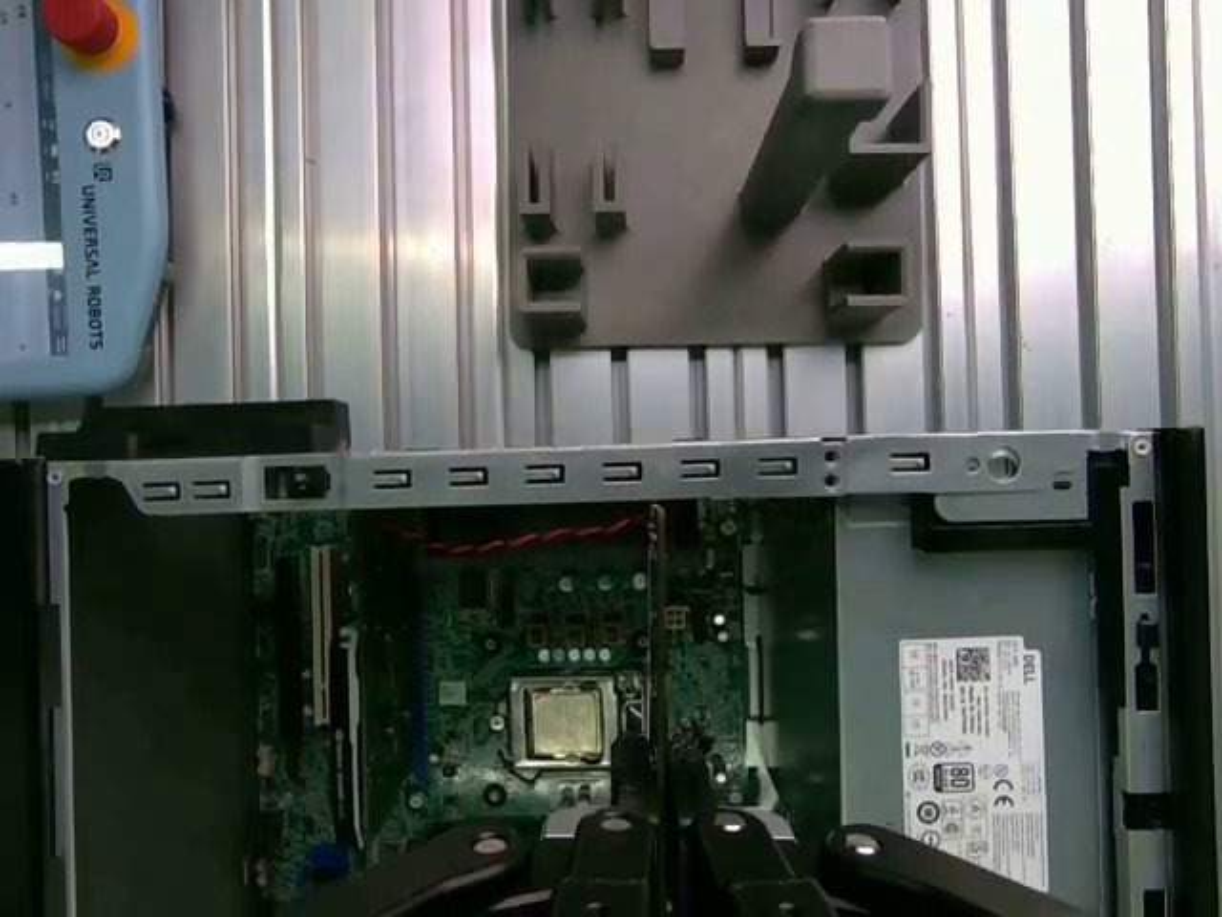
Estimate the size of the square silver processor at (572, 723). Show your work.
Physical span ≈ 5.2 cm
Edge pixels: (510, 723), (617, 723)
Span in pixels = 617 - 510 = 107 px
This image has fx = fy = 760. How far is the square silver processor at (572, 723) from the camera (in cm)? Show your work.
Depth = focal length · physical span / span in pixels = 760 · 5.2 / 107 = 36.9 cm
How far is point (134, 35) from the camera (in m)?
0.359
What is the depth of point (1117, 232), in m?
0.378
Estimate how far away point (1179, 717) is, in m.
0.214
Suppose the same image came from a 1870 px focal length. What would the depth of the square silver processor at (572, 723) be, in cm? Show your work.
Depth = focal length · physical span / span in pixels = 1870 · 5.2 / 107 = 90.9 cm
